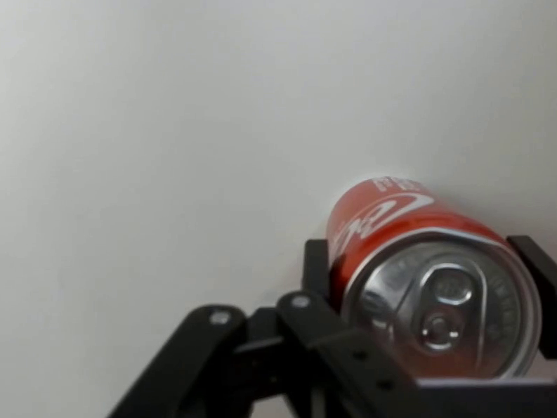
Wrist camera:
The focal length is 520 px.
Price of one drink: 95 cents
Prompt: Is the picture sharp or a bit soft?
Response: A bit soft

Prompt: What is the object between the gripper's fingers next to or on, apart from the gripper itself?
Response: A plain white surface

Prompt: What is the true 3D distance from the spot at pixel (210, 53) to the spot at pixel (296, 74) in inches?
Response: approx 1.5 in

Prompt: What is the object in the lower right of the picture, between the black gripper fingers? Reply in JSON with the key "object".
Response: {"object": "soda can"}

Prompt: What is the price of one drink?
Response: 95 cents

